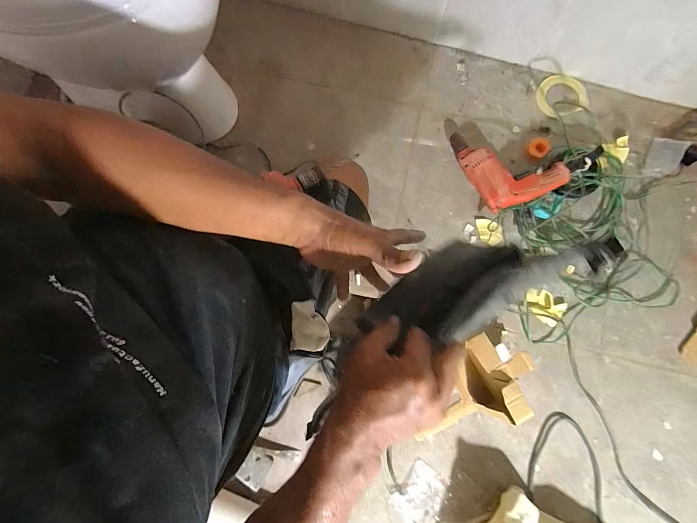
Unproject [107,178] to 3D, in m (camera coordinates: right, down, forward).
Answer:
(-0.216, -0.074, 0.278)

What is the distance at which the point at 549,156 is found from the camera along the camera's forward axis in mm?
750

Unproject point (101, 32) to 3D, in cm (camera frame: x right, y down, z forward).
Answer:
(-31.9, -29.5, 39.9)

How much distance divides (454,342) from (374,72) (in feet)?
2.543

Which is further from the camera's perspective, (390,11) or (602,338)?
(390,11)

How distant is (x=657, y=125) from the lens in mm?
782

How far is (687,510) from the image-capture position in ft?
2.043

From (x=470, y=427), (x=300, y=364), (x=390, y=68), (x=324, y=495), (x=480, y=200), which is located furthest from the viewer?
(x=390, y=68)

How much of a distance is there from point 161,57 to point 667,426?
1.177 meters

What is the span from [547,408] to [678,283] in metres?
0.419

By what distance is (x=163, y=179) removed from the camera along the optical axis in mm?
291

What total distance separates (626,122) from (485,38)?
16.55 inches

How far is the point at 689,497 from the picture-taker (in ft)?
2.063

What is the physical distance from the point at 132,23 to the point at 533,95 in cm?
87.1

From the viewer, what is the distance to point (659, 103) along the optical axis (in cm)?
78.8

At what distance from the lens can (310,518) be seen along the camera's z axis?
0.264m

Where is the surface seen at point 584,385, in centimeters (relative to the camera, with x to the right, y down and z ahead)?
(51.1, 27.0, 67.1)

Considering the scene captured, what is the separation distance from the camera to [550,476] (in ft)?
2.073

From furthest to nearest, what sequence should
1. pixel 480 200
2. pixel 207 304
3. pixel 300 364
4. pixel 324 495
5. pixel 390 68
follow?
pixel 390 68, pixel 480 200, pixel 300 364, pixel 207 304, pixel 324 495

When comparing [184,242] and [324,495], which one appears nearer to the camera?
[324,495]

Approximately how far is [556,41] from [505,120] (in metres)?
0.203

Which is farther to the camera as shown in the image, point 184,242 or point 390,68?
point 390,68

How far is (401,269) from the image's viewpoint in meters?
0.299
